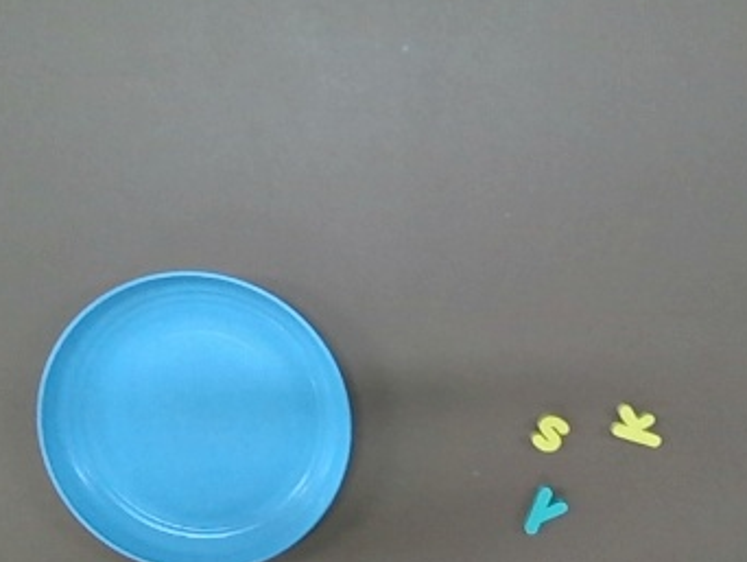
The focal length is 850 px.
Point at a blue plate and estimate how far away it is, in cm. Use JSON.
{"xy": [195, 420], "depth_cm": 55.5}
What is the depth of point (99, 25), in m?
0.50
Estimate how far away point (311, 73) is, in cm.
51.2
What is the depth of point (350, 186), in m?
0.53
